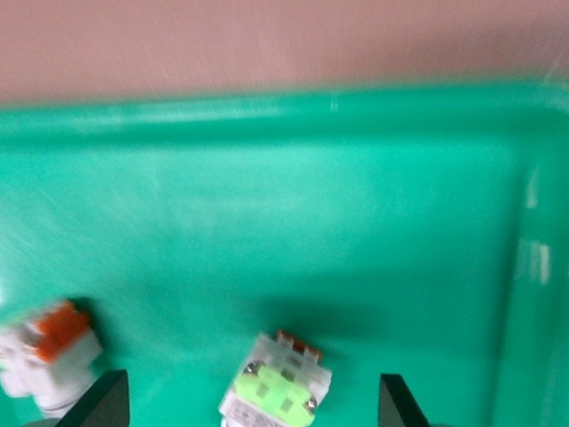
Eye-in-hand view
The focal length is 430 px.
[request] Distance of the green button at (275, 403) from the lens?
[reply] About 0.175 meters.
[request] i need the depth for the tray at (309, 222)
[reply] About 0.183 meters.
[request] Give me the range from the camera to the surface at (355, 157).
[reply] About 0.171 meters.
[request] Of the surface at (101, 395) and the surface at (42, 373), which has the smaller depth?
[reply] The surface at (101, 395).
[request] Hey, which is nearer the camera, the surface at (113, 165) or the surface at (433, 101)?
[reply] The surface at (433, 101).
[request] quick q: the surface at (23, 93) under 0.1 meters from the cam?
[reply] No.
